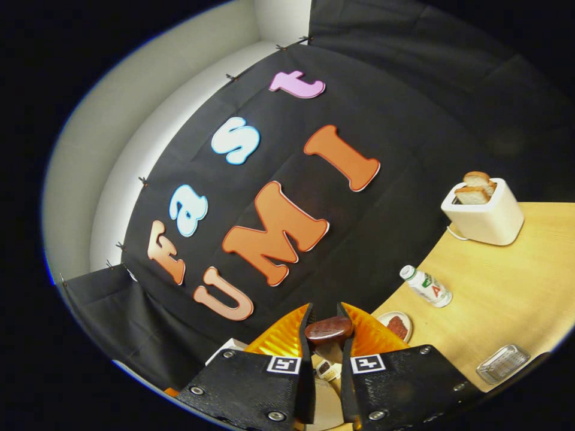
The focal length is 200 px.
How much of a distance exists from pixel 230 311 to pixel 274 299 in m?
0.285

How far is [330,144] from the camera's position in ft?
2.205

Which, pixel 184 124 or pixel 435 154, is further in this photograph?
pixel 184 124

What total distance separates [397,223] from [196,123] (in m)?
1.091

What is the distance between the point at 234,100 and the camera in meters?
0.749

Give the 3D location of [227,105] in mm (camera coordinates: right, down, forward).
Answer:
(-328, -605, 759)

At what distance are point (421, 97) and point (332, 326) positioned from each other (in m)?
0.994

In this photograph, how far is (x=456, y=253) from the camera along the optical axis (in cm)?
40.1

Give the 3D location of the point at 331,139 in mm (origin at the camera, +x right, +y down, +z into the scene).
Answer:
(159, -336, 670)

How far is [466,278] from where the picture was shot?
0.302 meters

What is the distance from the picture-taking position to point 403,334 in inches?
13.95

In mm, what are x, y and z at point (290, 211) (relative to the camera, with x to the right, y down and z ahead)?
(12, -16, 713)

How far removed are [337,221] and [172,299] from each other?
108.3 cm

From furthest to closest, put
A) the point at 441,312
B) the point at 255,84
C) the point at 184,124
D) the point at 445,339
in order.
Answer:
the point at 184,124 > the point at 255,84 > the point at 441,312 > the point at 445,339

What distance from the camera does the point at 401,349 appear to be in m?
0.051

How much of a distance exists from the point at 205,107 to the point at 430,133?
3.610 feet

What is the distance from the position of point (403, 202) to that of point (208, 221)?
32.20 inches

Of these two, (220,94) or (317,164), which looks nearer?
(317,164)

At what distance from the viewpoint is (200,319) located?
0.867 m

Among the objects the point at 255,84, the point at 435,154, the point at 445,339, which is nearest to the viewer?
the point at 445,339

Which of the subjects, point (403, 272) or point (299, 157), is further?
point (299, 157)

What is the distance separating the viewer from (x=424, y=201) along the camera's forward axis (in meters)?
0.608

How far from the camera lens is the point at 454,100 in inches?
15.54
